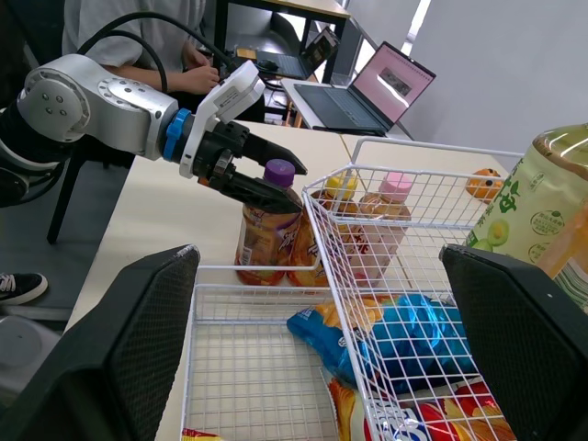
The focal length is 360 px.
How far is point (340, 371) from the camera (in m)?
0.261
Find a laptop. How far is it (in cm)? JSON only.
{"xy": [366, 107], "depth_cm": 115.8}
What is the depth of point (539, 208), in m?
0.216
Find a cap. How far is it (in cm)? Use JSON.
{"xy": [280, 172], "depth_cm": 33.1}
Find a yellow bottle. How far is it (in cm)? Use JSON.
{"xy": [564, 262], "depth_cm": 18.7}
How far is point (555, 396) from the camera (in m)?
0.062
